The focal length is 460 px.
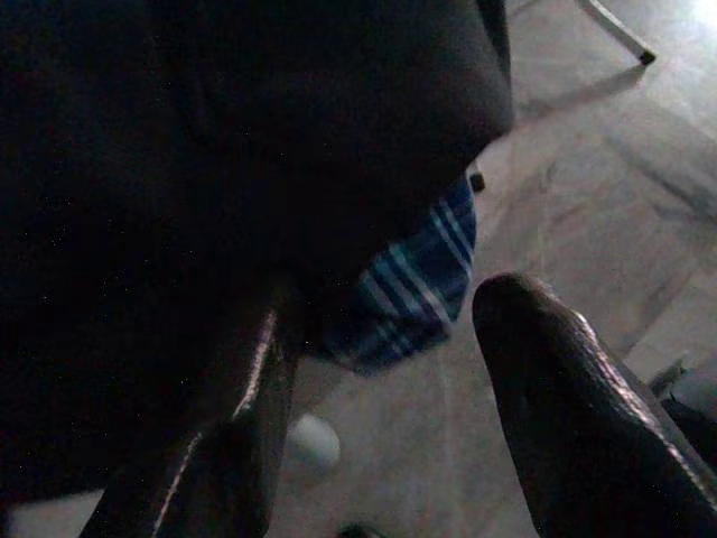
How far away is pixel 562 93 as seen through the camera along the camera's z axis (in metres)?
0.887

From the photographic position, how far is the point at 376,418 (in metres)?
0.639

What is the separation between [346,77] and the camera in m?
0.091

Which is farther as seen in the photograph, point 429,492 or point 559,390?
point 429,492

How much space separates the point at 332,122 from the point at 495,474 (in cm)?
62.2

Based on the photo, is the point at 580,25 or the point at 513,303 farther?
the point at 580,25

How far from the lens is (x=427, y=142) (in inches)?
3.73

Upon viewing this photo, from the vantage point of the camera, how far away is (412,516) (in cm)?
58.7

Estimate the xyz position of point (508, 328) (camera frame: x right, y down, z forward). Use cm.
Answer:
(2.7, 1.1, 8.4)

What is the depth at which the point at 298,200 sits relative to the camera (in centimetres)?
9.5

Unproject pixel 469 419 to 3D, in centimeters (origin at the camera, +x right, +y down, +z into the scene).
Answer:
(15.0, 20.8, 63.3)

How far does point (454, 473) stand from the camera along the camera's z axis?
0.605 m

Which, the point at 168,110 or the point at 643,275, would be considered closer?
the point at 168,110

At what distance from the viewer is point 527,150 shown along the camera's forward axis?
836 mm

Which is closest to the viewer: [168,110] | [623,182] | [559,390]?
[559,390]

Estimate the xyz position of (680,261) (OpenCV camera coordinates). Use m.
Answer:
(0.520, -0.018, 0.730)

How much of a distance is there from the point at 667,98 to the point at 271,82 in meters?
1.044

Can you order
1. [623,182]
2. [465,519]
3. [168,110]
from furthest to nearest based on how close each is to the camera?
[623,182], [465,519], [168,110]

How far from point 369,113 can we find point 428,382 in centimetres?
60.4

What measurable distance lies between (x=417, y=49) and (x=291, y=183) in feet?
0.125

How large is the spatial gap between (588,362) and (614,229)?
0.806 meters

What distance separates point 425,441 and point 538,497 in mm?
590

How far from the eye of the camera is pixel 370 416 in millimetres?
641
